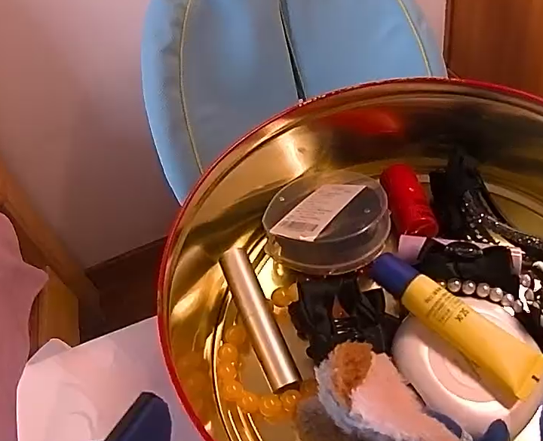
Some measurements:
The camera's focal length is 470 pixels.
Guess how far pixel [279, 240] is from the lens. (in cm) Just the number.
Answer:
27.1
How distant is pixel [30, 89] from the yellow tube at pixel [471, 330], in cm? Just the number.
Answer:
95.5
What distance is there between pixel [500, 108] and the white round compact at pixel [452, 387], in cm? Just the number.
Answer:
17.7
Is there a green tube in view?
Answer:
no
